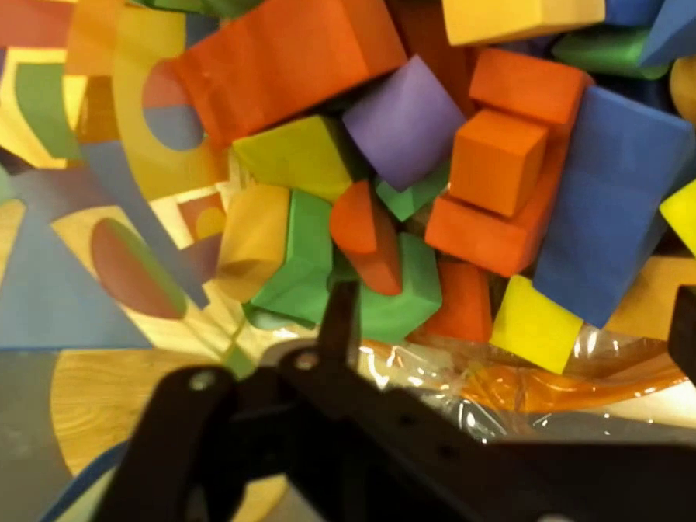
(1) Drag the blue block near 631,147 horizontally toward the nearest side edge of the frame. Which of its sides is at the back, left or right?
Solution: left
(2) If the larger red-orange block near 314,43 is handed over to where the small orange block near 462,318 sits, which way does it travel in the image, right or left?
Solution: right
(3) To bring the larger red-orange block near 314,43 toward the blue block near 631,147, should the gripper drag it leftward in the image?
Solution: no
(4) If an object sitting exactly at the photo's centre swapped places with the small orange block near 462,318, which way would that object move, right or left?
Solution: right
